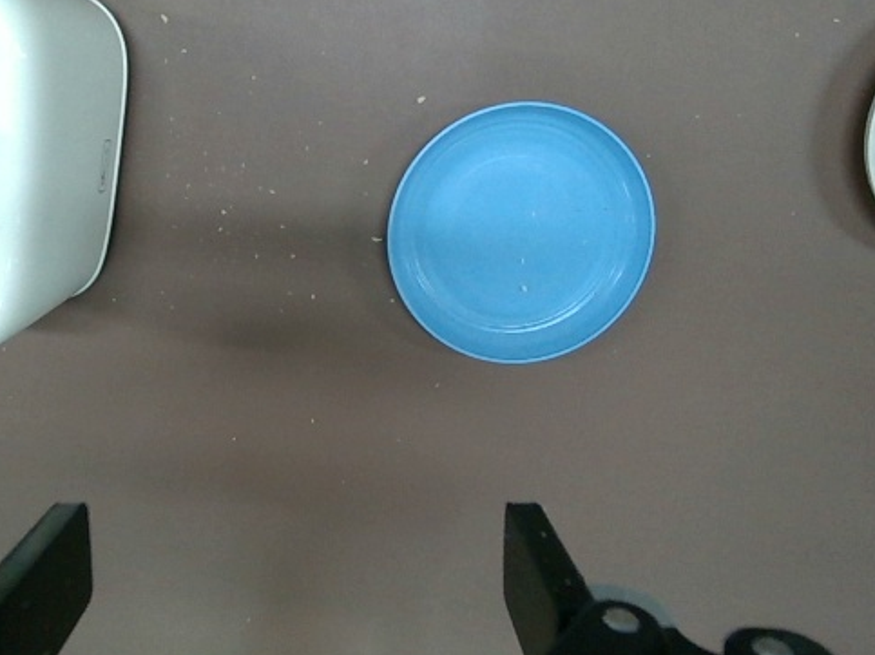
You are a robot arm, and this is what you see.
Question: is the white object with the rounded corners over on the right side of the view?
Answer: No, it's on the left.

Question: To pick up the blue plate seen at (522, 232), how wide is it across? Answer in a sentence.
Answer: The real width of the blue plate seen at (522, 232) is roughly 19.9 centimetres.

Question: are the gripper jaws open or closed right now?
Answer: Open

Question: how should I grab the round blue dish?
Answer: Pinch it by the rim with one jaw on each side of the edge, and keep it level as you lift.

